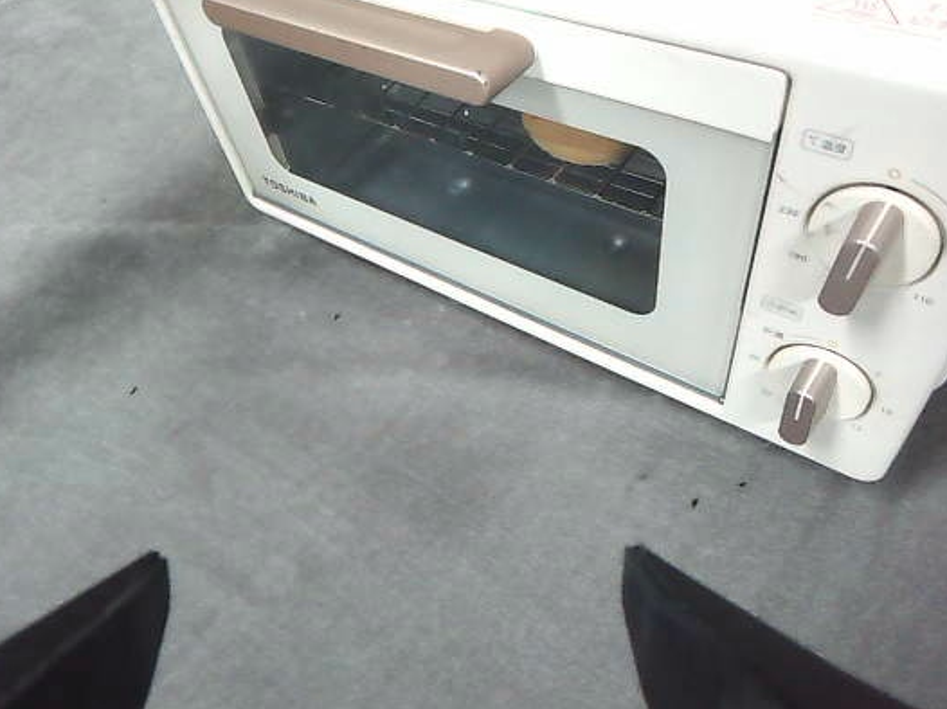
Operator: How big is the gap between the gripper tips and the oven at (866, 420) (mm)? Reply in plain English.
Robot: Looks like 242 millimeters.
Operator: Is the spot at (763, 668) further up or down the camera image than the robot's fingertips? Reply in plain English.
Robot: In the camera image, the spot at (763, 668) appears further down.
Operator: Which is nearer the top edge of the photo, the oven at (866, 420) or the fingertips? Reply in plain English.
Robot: The oven at (866, 420) is closer to the top edge than the fingertips.
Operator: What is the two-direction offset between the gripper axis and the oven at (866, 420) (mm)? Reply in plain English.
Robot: Go 170 millimeters to the right and 48 millimeters down.
